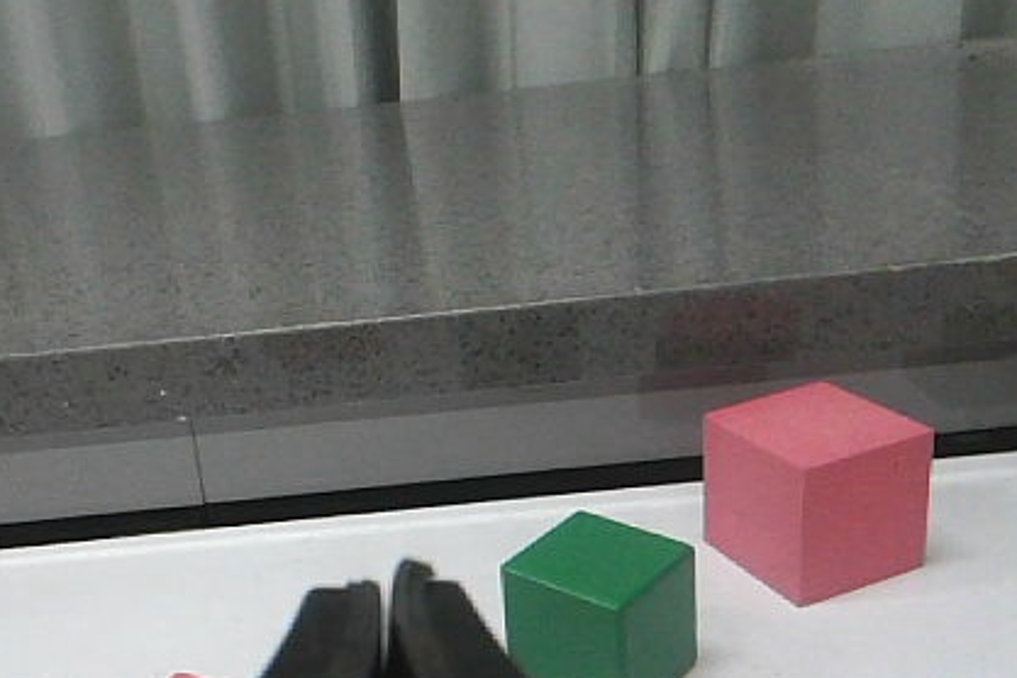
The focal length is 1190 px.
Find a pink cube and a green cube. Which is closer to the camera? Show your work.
Pink cube: at (815, 469), depth ≈ 44.1 cm
Green cube: at (601, 591), depth ≈ 39.8 cm
Compare the depths: 39.8 < 44.1
Closer: green cube
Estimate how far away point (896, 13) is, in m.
1.127
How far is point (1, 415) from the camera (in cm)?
54.8
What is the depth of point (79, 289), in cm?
62.7
